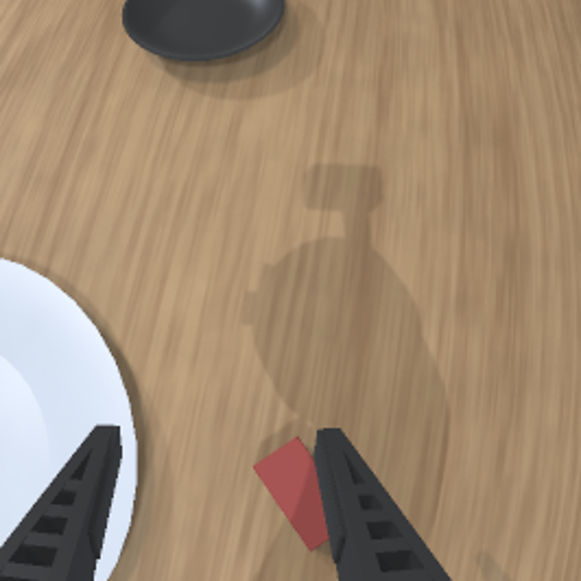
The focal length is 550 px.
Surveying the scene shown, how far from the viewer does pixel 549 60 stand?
0.414 m

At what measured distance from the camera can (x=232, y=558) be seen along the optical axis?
0.922 ft

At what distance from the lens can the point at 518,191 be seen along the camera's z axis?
1.203 ft

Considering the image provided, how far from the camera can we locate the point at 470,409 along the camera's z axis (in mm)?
315

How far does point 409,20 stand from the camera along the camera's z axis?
0.418m

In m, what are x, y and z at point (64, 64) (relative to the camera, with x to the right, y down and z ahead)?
(-0.178, -0.186, 0.391)

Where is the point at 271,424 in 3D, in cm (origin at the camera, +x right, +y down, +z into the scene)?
(-1.0, 7.7, 30.7)

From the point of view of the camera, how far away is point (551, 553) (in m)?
0.287

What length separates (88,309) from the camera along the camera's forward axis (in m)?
0.325

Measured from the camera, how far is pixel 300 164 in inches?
14.34
